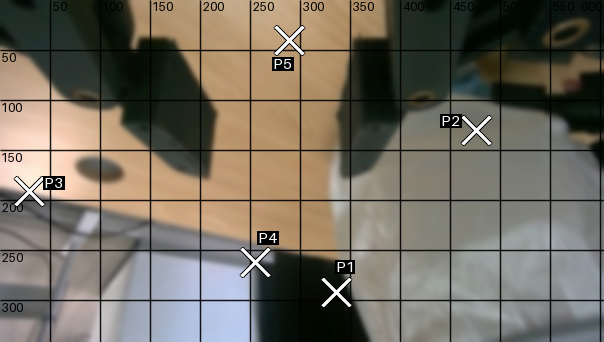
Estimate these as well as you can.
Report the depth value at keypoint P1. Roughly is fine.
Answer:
approx. 1626 millimetres
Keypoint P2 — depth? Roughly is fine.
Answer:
approx. 215 millimetres
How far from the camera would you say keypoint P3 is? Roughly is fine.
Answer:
approx. 376 millimetres
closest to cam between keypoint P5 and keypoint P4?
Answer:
keypoint P5
